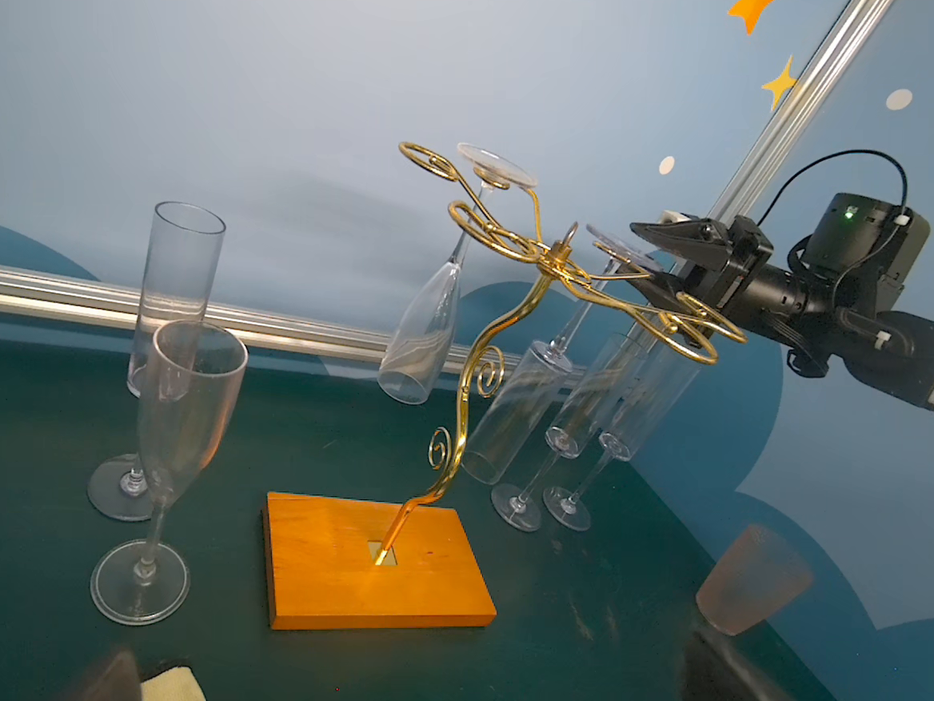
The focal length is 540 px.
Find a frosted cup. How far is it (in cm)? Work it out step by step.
Position in the image: (750, 579)
Opposite edges: (709, 625), (790, 544)
Apparent size = √((790 − 709)² + (625 − 544)²) = 115 px
Physical size ≈ 12.8 cm
Distance from the camera = focal length × physical size / apparent size = 540 × 12.8 / 115 = 60.1 cm
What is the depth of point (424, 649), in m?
0.45
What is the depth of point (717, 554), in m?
0.80
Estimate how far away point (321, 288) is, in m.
0.66
